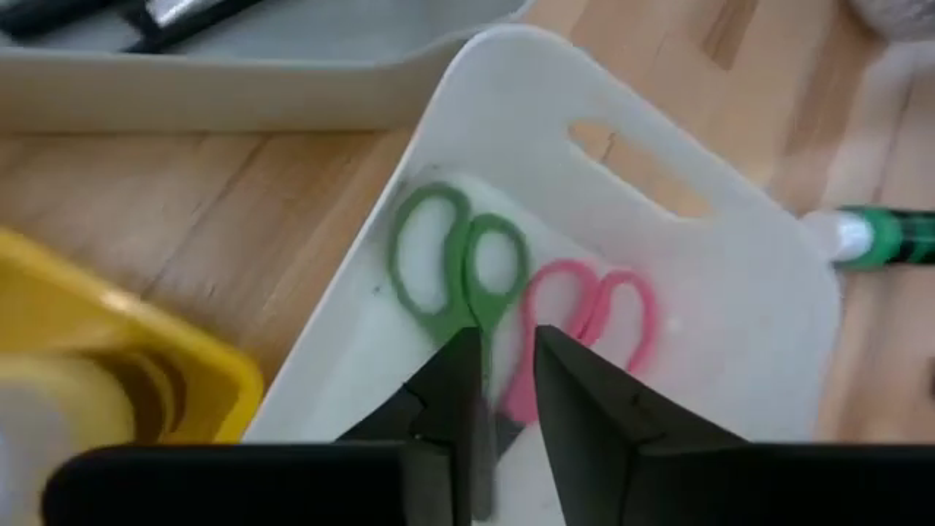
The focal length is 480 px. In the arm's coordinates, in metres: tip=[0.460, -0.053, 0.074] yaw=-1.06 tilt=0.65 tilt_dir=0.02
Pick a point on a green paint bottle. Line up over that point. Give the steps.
Green paint bottle: at (871, 235)
Spot straight below the gripper: (428, 358)
Error right in the picture: about 0.222 m
Error up in the picture: about 0.061 m
Picture right, in the arm's axes = (cos(yaw), sin(yaw)) = (cos(-1.06), sin(-1.06)) = (0.489, -0.872)
Picture up, in the arm's axes = (-sin(yaw), cos(yaw)) = (0.872, 0.489)
Move = error right * picture right + error up * picture up = 0.222 * (0.489, -0.872) + 0.061 * (0.872, 0.489) = (0.162, -0.164) m
Target = tip + move = (0.460, -0.053) + (0.162, -0.164) = (0.622, -0.217) m
Length of the move = sqrt(0.162^2 + (-0.164)^2) = 0.231 m
Lined up to begin with (within 0.02 m)? 0.231 >= 0.02, so no
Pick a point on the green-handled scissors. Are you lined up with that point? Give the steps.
Green-handled scissors: at (475, 307)
Spot straight below the gripper: (428, 358)
Error right in the picture: about 0.017 m
Error up in the picture: about 0.019 m
Picture right, in the arm's axes = (cos(yaw), sin(yaw)) = (cos(-1.06), sin(-1.06)) = (0.489, -0.872)
Picture up, in the arm's axes = (-sin(yaw), cos(yaw)) = (0.872, 0.489)
Move = error right * picture right + error up * picture up = 0.017 * (0.489, -0.872) + 0.019 * (0.872, 0.489) = (0.025, -0.006) m
Target = tip + move = (0.460, -0.053) + (0.025, -0.006) = (0.485, -0.059) m
Length of the move = sqrt(0.025^2 + (-0.006)^2) = 0.026 m
Lined up (within 0.02 m)? 0.026 >= 0.02, so no
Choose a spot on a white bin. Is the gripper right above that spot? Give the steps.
White bin: at (738, 272)
Spot straight below the gripper: (428, 358)
Error right in the picture: about 0.098 m
Error up in the picture: about 0.028 m
Picture right, in the arm's axes = (cos(yaw), sin(yaw)) = (cos(-1.06), sin(-1.06)) = (0.489, -0.872)
Picture up, in the arm's axes = (-sin(yaw), cos(yaw)) = (0.872, 0.489)
Move = error right * picture right + error up * picture up = 0.098 * (0.489, -0.872) + 0.028 * (0.872, 0.489) = (0.072, -0.072) m
Target = tip + move = (0.460, -0.053) + (0.072, -0.072) = (0.532, -0.125) m
Length of the move = sqrt(0.072^2 + (-0.072)^2) = 0.102 m
Lined up (within 0.02 m)? 0.102 >= 0.02, so no
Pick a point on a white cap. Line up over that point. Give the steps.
White cap: at (842, 231)
Spot straight below the gripper: (428, 358)
Error right in the picture: about 0.204 m
Error up in the picture: about 0.062 m
Picture right, in the arm's axes = (cos(yaw), sin(yaw)) = (cos(-1.06), sin(-1.06)) = (0.489, -0.872)
Picture up, in the arm's axes = (-sin(yaw), cos(yaw)) = (0.872, 0.489)
Move = error right * picture right + error up * picture up = 0.204 * (0.489, -0.872) + 0.062 * (0.872, 0.489) = (0.154, -0.148) m
Target = tip + move = (0.460, -0.053) + (0.154, -0.148) = (0.614, -0.201) m
Length of the move = sqrt(0.154^2 + (-0.148)^2) = 0.214 m
Lined up to begin with (within 0.02 m)? 0.214 >= 0.02, so no
